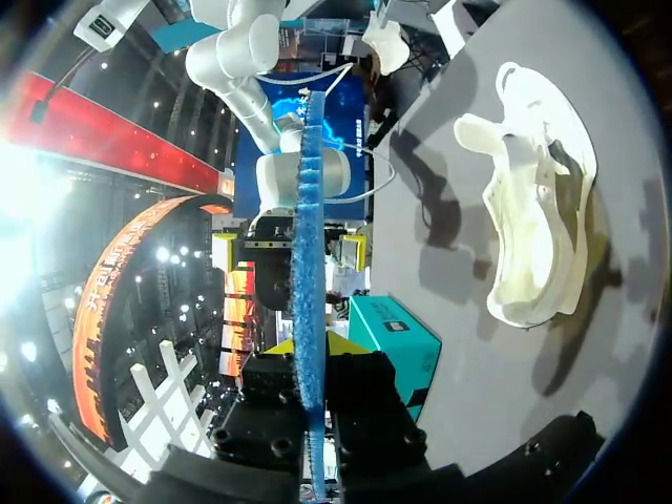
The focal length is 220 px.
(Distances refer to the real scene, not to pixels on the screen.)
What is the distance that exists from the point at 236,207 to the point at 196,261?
4.685 m

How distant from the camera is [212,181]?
19.546 feet

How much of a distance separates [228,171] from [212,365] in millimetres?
6681

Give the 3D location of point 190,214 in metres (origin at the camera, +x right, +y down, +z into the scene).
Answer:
(-3.993, -1.061, 5.487)

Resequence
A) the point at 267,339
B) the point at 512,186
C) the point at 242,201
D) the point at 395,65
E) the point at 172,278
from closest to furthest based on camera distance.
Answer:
1. the point at 512,186
2. the point at 395,65
3. the point at 242,201
4. the point at 172,278
5. the point at 267,339

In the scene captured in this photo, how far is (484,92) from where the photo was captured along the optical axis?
23.3cm

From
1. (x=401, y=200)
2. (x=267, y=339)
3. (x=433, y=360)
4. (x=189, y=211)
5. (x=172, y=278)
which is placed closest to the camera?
(x=433, y=360)

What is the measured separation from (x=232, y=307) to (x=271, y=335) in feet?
5.195

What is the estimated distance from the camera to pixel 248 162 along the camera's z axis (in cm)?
228.6

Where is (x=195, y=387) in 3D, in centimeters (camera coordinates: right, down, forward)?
(-411.5, 423.0, 500.7)

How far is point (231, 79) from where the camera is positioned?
315 millimetres

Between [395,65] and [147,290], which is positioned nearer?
[395,65]

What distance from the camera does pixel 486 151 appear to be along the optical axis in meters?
0.147

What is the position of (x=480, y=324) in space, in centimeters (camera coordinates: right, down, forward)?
(25.2, 12.2, 29.3)

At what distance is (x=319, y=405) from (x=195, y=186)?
6595mm

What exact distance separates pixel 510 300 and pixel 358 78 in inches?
124.12

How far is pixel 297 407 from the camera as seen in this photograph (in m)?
0.066

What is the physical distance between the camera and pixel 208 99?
4980 millimetres

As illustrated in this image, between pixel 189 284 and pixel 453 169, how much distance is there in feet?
22.607

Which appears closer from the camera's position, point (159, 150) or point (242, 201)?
point (242, 201)

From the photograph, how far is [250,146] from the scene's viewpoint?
7.435ft

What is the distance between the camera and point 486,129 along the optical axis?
0.395ft

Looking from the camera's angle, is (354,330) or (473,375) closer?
(473,375)
